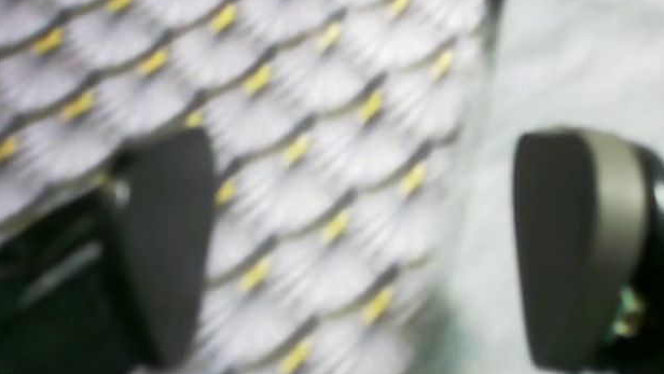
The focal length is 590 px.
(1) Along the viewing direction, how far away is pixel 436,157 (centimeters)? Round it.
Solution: 19cm.
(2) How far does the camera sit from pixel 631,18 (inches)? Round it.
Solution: 7in.
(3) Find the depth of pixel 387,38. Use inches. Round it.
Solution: 8in.
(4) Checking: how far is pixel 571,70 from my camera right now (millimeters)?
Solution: 182mm.
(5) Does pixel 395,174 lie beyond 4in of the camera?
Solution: Yep.
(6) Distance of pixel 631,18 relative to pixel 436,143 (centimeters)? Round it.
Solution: 8cm.
